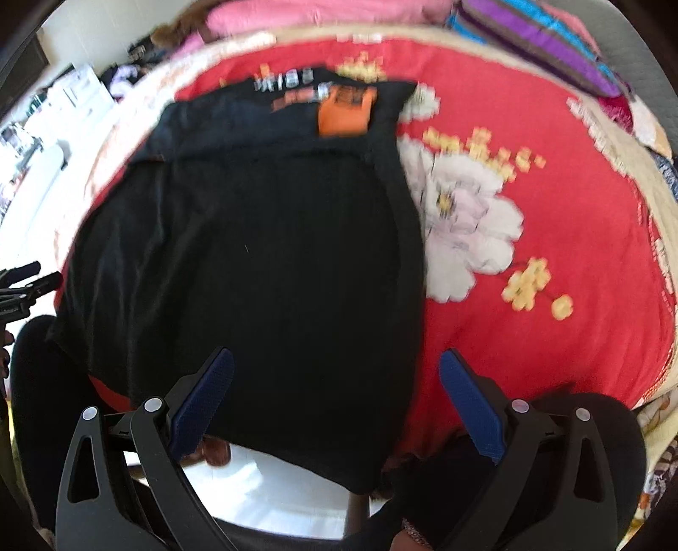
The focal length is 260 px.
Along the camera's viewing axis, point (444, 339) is 14 cm out.
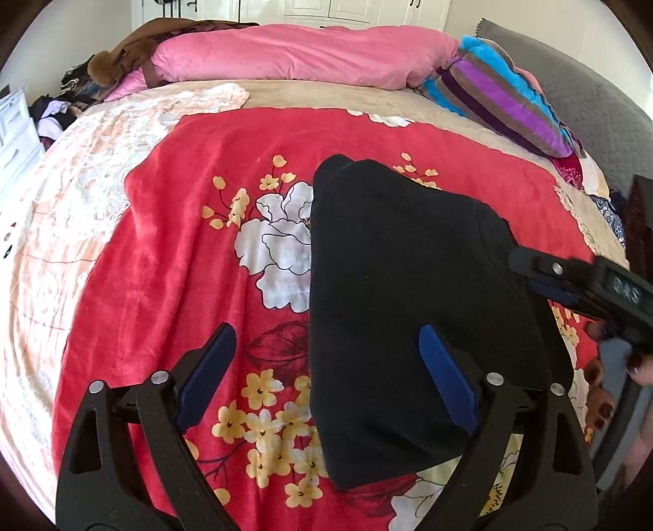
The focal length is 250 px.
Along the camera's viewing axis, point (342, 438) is 11 cm out.
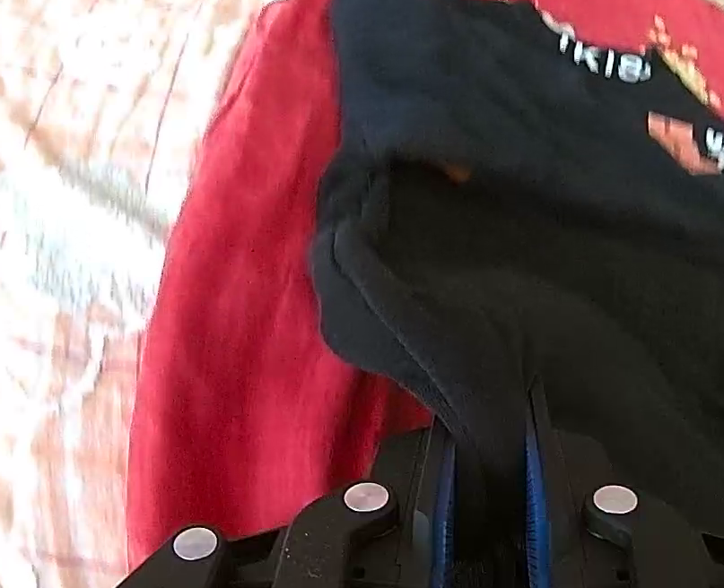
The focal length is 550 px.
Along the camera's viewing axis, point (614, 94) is 36 cm out.
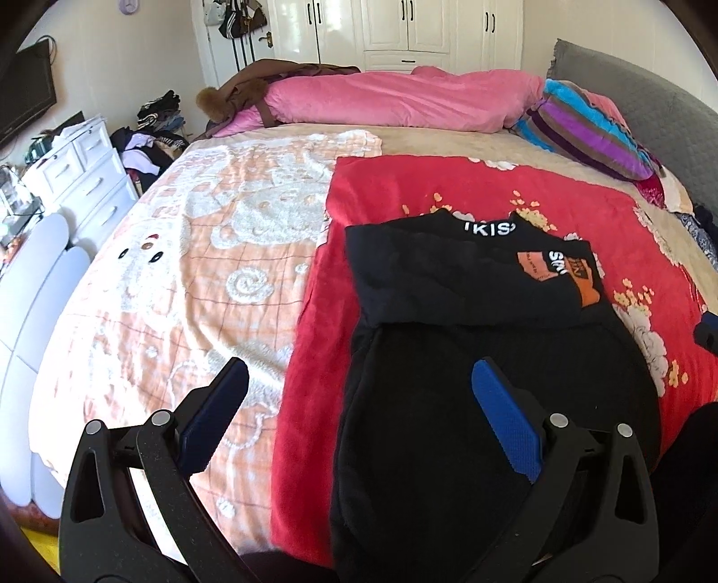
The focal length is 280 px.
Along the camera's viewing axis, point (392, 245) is 33 cm out.
